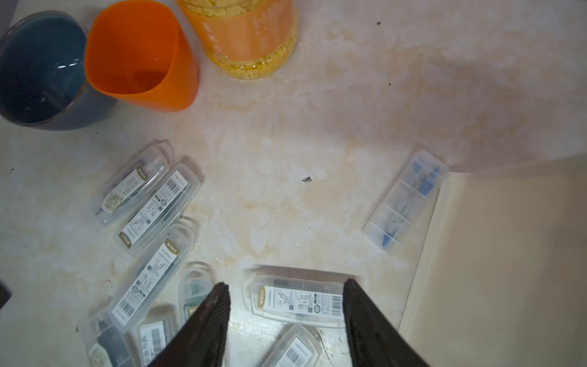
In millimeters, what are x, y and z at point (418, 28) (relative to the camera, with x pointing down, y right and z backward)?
(-201, 192, -298)

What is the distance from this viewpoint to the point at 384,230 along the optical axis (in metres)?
0.263

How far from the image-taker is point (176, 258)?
0.866 ft

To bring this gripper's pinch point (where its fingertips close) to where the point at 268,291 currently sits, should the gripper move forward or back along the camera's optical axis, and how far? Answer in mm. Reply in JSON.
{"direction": "forward", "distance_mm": 168}

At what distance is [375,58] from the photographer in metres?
0.297

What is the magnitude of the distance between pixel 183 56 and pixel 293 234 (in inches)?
9.74

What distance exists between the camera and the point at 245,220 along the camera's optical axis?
0.282 meters

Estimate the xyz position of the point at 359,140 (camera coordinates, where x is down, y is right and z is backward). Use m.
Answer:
(-0.048, 0.100, -0.283)

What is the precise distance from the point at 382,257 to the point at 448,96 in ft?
0.732

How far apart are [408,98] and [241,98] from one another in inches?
9.38

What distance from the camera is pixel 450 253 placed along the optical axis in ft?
0.773

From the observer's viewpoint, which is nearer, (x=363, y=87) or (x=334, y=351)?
(x=334, y=351)

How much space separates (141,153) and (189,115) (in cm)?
8.4

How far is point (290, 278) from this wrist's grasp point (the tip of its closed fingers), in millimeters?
187

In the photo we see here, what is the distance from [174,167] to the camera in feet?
0.951

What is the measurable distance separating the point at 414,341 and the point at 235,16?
0.374 meters

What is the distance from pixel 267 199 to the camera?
0.284 m

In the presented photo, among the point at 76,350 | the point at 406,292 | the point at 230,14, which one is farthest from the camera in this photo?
the point at 76,350

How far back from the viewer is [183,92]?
10.70 inches

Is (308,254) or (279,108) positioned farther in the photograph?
(279,108)

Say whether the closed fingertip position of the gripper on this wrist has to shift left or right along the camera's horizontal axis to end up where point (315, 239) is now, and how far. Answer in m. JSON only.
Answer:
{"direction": "right", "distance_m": 0.038}

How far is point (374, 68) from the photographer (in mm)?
296

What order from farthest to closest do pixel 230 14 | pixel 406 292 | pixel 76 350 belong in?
pixel 76 350 → pixel 406 292 → pixel 230 14

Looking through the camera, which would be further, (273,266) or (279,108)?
(279,108)

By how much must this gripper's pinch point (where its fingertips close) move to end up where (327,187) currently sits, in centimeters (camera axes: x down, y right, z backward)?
(-3.8, 5.5, -18.3)

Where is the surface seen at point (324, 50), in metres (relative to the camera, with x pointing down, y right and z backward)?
(-0.175, 0.056, -0.305)

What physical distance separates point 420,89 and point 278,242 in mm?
278
